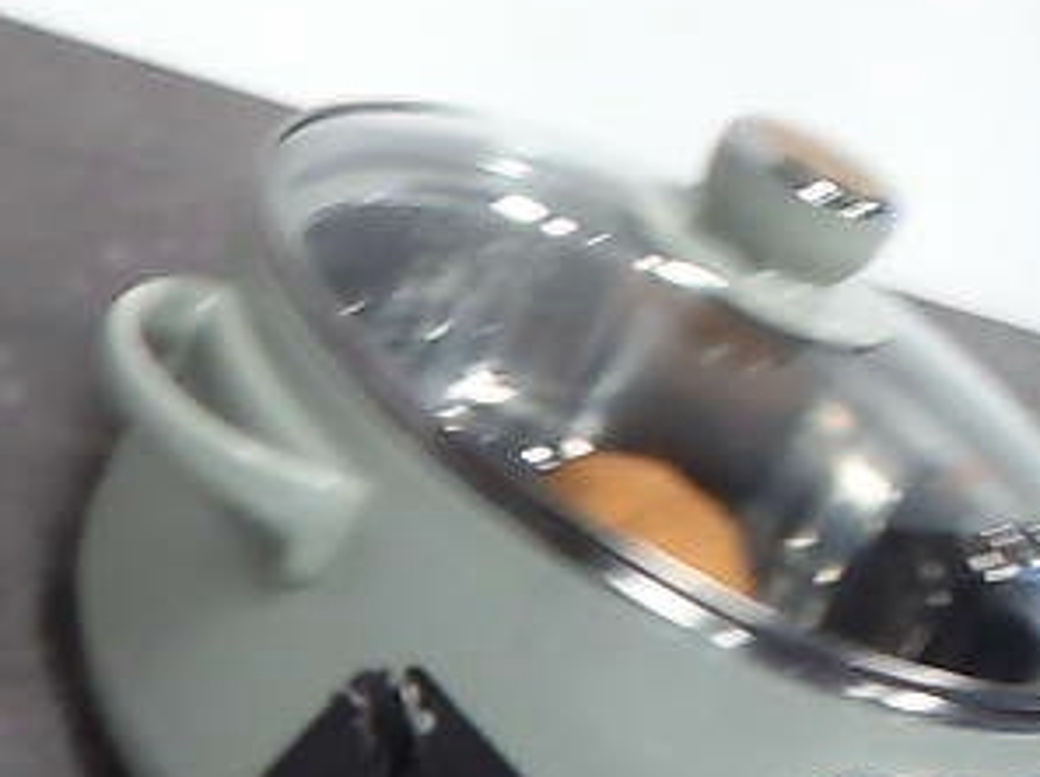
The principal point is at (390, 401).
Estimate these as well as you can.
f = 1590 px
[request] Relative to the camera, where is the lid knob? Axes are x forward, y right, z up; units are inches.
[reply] [13.7, 3.5, 1.8]
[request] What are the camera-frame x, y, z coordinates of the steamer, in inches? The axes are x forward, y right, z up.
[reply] [11.3, 1.6, -1.5]
